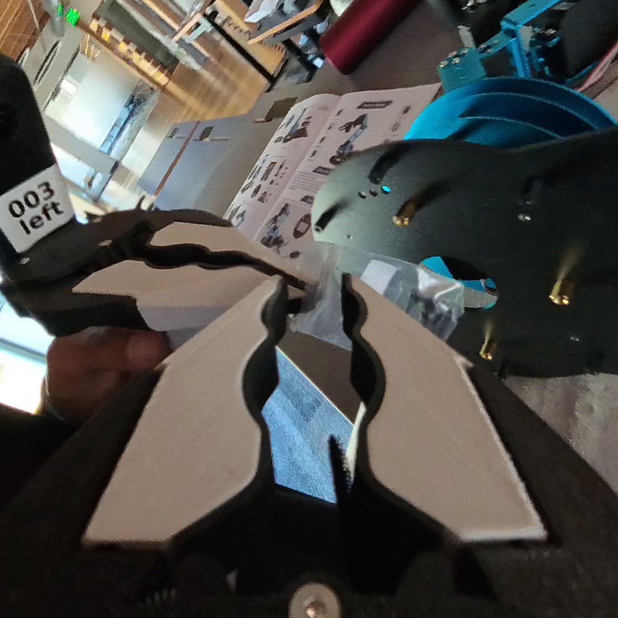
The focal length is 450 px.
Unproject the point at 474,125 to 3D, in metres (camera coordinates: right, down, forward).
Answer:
(0.071, -0.078, 0.193)

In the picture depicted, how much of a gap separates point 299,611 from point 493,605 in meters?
0.023

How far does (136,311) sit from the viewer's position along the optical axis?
0.168 meters

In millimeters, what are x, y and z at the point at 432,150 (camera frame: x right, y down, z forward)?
(44, -56, 160)

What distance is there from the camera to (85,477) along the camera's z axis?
71 millimetres

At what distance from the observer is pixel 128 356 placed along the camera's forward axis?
0.198 m

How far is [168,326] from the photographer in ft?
0.554

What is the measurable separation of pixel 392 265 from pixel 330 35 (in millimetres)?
592

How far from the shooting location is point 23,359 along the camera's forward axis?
3486 mm

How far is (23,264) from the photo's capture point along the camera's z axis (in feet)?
0.703

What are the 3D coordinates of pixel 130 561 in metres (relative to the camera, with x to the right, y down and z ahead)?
(-0.024, 0.034, 0.060)

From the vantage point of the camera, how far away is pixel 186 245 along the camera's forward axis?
0.643 feet

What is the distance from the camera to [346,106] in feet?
1.984

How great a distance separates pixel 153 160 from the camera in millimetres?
4709
